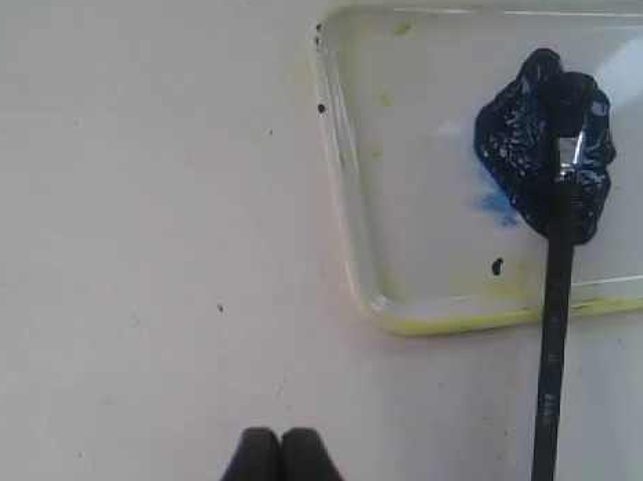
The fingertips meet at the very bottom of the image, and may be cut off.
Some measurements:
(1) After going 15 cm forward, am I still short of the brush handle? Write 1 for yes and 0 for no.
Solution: 1
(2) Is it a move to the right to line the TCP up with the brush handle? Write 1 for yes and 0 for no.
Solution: 1
